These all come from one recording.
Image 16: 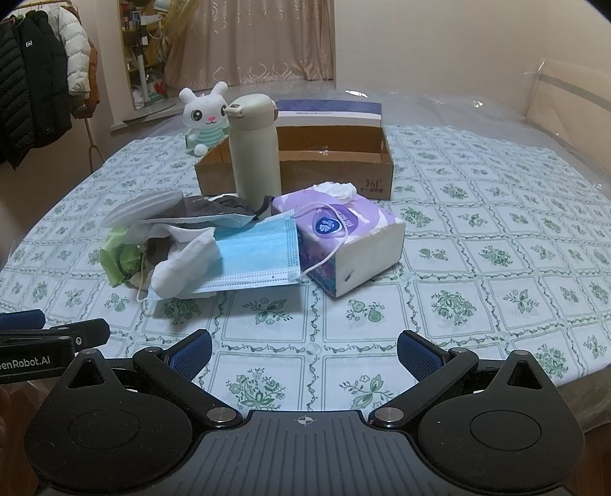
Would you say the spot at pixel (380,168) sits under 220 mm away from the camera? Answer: no
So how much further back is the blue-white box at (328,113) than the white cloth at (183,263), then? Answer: Around 438 mm, I think.
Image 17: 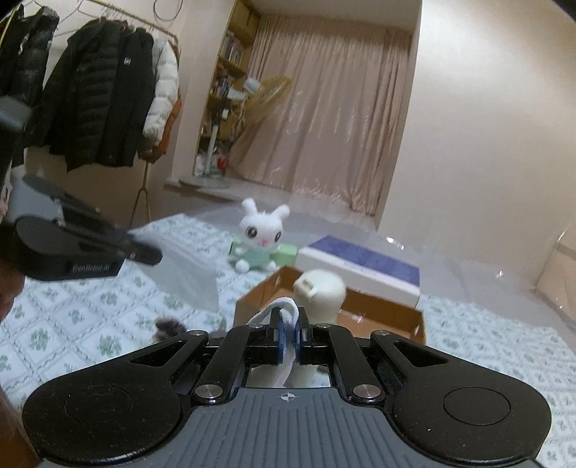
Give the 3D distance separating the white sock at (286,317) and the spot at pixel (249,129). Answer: The distance is about 2411 mm.
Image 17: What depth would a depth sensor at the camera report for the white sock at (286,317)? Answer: 126 mm or so.
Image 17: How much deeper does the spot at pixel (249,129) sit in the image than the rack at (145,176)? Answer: That's about 692 mm.
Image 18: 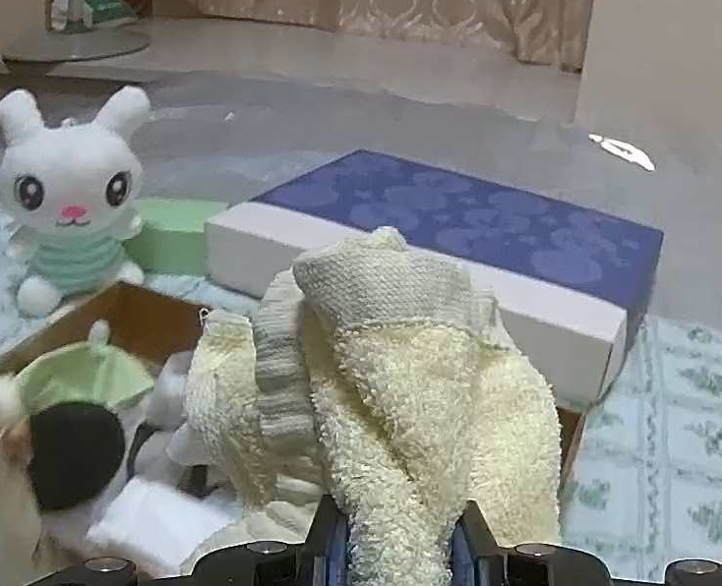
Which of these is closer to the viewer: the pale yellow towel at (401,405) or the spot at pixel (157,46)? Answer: Going with the pale yellow towel at (401,405).
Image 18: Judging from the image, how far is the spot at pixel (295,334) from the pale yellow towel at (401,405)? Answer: About 31 mm.
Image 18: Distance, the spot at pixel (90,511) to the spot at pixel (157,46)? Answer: Around 1600 mm.
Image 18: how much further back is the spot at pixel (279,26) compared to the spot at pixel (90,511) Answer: My estimate is 1733 mm.
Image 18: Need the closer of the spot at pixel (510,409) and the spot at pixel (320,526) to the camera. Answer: The spot at pixel (320,526).
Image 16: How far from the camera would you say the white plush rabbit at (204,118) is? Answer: Maybe 608 mm.
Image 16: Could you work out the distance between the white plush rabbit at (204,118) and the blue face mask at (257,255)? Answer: Roughly 518 mm in a straight line.
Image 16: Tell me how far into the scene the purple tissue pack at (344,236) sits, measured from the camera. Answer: That's 266 mm.
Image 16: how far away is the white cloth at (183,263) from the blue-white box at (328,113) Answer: Best guess: 619 mm.
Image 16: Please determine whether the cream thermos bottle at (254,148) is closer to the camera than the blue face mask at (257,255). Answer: no
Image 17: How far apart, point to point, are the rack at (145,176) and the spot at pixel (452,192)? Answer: Roughly 1881 mm in a straight line.
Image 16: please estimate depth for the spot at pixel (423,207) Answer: About 425 mm from the camera.
